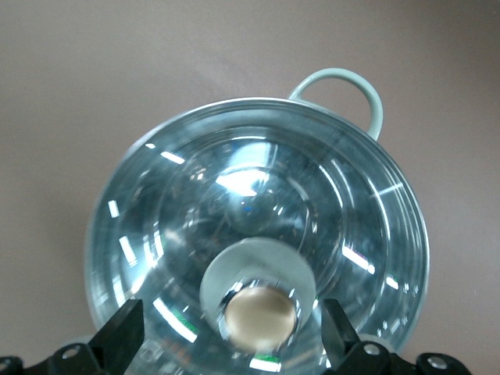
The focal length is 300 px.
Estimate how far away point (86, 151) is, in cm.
32.9
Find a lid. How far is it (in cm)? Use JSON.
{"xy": [278, 175], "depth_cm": 28.4}
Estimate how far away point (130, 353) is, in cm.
13.4
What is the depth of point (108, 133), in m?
0.328
